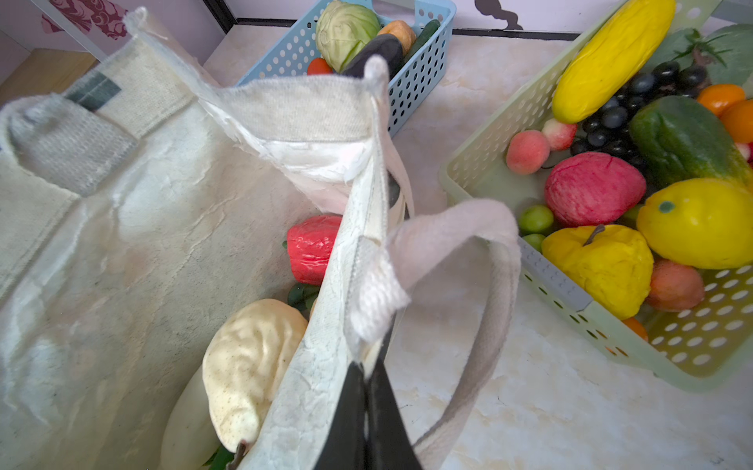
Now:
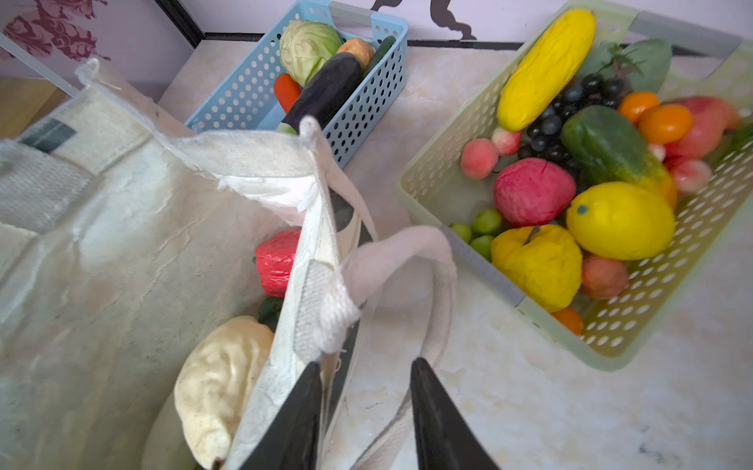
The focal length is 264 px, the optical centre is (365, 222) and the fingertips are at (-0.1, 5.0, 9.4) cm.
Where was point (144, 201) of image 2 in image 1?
[183, 171]
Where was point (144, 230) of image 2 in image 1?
[182, 202]
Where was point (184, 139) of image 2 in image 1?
[231, 89]
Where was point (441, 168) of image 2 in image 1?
[486, 160]
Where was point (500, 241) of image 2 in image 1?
[555, 240]
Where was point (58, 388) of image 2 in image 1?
[94, 356]
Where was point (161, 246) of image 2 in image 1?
[196, 221]
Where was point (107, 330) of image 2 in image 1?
[141, 303]
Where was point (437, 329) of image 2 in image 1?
[493, 324]
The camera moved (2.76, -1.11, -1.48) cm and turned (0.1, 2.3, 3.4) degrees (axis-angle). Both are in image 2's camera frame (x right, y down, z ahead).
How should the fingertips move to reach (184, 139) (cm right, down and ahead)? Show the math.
Match in image 1: (231, 89)
Lens distortion: small
Without the rotation = (231, 89) rotated by (-0.1, -2.3, -3.4) degrees = (210, 95)
Parallax in y = 95 - 139 = -44 px
Pixels from centre = 95 - 222 = -127 px
Depth = (focal length * move down - pixels from centre * move ahead) / parallax = (264 * (-1.11) - (-127) * (-1.48)) / (-44) = (-293.04 - 187.96) / (-44) = -481 / (-44) = 10.9 cm
Right of the camera: about -7.5 cm
Down from the camera: about -3.2 cm
From the fingertips = (right, down, depth) - fingertips = (-7.5, -3.2, 10.9) - (-0.1, 5.0, 9.4) = (-7.4, -8.2, 1.5) cm
Between the fingers? no
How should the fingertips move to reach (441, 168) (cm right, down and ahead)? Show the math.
Match in image 1: (486, 160)
Lens distortion: small
Without the rotation = (486, 160) rotated by (-0.1, -2.3, -3.4) degrees = (470, 155)
Parallax in x = 470 - 441 = 29 px
Pixels from centre = 470 - 365 = 105 px
Depth = (focal length * move right - pixels from centre * move ahead) / parallax = (264 * 2.76 - 105 * (-1.48)) / 29 = (728.64 - (-155.4)) / 29 = 884.04 / 29 = 30.5 cm
Right of the camera: about 8.8 cm
Down from the camera: about -5.9 cm
From the fingertips = (right, down, depth) - fingertips = (8.8, -5.9, 30.5) - (-0.1, 5.0, 9.4) = (8.9, -10.9, 21.1) cm
Between the fingers? no
